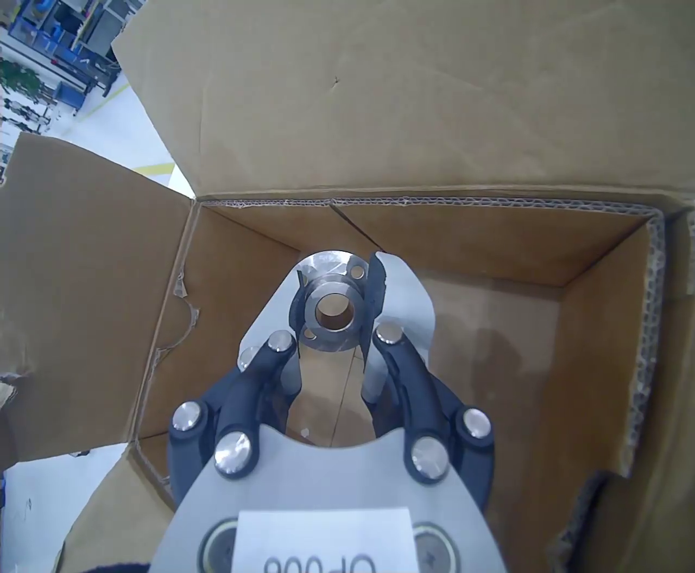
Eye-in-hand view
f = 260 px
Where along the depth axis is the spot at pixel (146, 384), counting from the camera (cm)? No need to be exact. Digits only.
23

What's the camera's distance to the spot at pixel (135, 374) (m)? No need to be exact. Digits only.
0.22

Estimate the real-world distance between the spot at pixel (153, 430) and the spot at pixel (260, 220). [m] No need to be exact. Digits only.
0.22

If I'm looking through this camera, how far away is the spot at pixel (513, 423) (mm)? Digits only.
202

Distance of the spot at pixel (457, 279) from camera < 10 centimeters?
No

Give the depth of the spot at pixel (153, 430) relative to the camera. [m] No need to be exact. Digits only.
0.24

